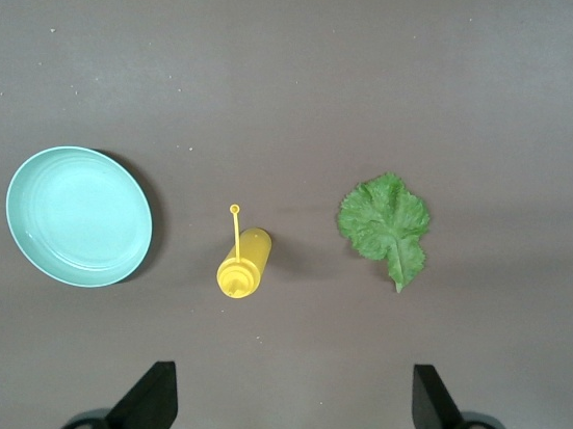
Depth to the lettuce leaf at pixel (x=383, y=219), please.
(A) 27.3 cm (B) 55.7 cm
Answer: B
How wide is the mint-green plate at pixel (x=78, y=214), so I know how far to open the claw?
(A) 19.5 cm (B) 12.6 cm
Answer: A
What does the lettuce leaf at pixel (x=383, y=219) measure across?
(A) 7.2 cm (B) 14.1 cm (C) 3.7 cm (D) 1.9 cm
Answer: B
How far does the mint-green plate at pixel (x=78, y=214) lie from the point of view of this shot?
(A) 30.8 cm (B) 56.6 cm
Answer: B
